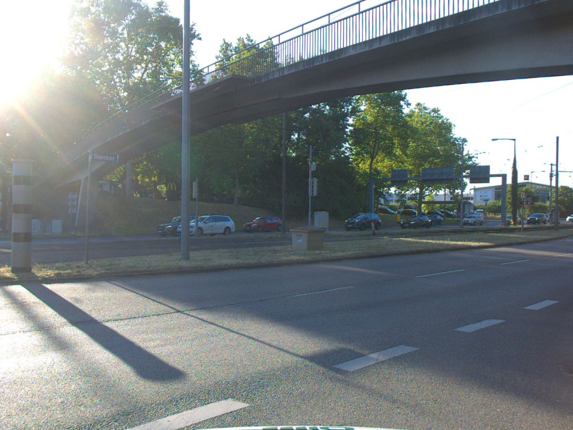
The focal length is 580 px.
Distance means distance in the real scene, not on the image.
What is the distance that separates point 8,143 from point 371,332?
5583 centimetres

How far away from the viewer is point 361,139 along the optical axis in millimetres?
77812

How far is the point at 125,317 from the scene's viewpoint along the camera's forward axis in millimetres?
8529

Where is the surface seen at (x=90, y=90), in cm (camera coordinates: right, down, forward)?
(-1778, -1081, 5225)

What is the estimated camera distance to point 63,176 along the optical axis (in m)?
55.2

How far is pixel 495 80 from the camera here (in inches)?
643

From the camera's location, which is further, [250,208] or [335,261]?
[250,208]

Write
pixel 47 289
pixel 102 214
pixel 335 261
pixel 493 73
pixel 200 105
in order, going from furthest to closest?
pixel 102 214 → pixel 200 105 → pixel 335 261 → pixel 493 73 → pixel 47 289

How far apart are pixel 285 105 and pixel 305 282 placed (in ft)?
42.7

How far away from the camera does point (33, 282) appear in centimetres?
1201

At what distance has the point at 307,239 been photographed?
2271 centimetres

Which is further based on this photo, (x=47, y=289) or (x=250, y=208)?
(x=250, y=208)

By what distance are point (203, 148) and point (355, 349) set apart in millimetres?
57294

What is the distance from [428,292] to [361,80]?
9.37m

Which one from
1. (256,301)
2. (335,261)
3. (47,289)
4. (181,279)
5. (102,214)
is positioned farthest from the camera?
(102,214)

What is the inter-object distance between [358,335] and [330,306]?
2.36 metres

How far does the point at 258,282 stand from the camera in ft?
42.4

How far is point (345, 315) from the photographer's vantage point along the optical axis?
9197mm

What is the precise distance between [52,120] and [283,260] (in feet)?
172

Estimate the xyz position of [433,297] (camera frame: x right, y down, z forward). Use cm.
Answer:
(287, 154, 1137)

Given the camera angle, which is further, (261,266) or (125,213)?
(125,213)

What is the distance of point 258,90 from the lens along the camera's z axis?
958 inches

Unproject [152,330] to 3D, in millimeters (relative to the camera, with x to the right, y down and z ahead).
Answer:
(-1776, 1454, 7657)
